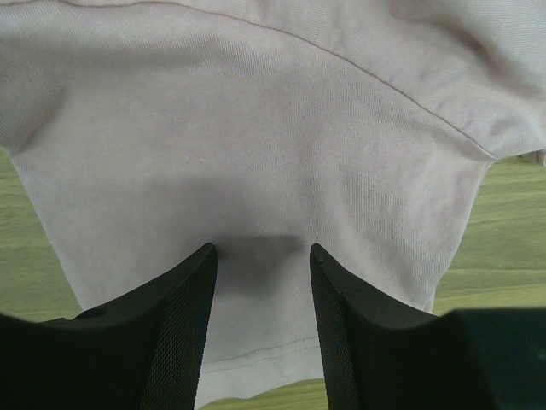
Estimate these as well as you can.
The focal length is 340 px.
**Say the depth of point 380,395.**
5.8 cm or so.

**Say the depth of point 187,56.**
12.8 cm or so.

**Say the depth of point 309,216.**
15.6 cm or so.

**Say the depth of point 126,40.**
12.3 cm or so.

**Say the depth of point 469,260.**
18.0 cm or so.

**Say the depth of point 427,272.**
17.7 cm or so.

